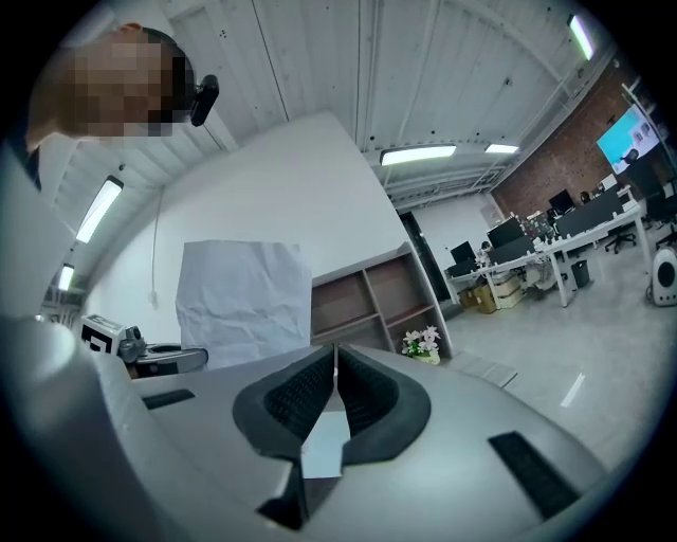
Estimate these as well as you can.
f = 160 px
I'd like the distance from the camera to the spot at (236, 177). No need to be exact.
1.1 m.
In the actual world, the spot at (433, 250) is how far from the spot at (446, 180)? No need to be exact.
1.7 m.
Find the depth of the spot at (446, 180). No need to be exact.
2.9 m.
